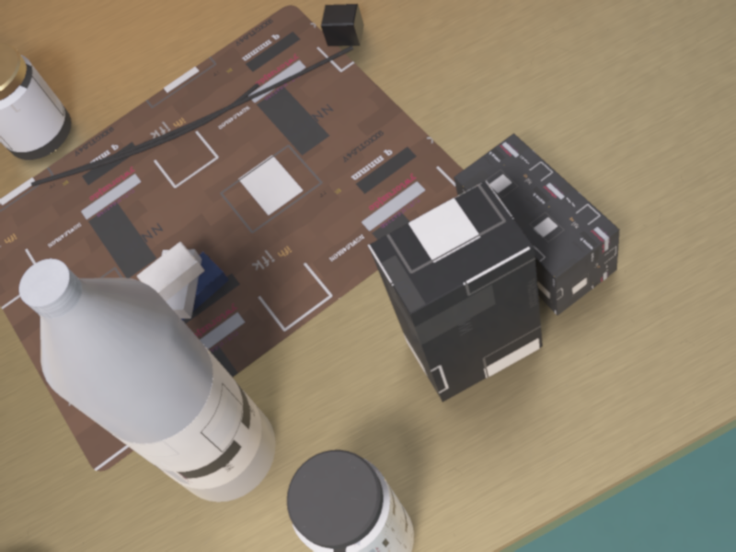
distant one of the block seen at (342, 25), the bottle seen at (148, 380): The block
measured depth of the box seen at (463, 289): 64 centimeters
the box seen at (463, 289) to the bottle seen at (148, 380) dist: 22 centimeters
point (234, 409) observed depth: 69 centimeters
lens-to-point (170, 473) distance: 71 centimeters
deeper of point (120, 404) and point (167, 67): Point (167, 67)
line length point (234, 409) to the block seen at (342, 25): 44 centimeters
